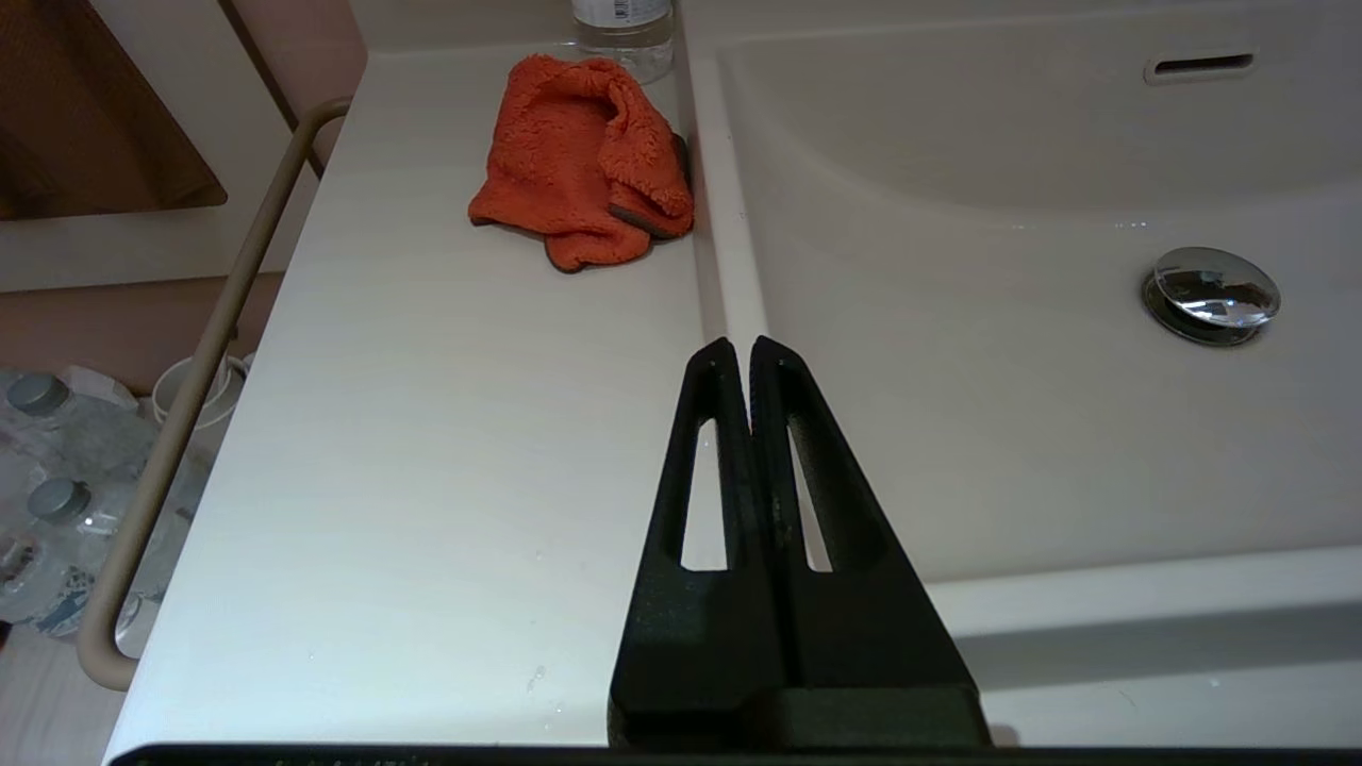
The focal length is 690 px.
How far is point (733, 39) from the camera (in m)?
0.39
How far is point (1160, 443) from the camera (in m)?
0.33
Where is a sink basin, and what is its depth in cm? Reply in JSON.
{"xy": [962, 171], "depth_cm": 43.0}
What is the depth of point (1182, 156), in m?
0.42
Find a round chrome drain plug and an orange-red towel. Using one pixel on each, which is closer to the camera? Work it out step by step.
Round chrome drain plug: pixel (1213, 299), depth ≈ 38.9 cm
Orange-red towel: pixel (583, 184), depth ≈ 35.4 cm
Comparison: 35.4 < 38.9
Closer to the camera: orange-red towel
